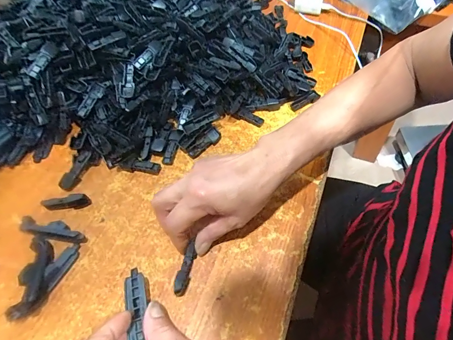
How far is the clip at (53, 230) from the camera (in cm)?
33.7
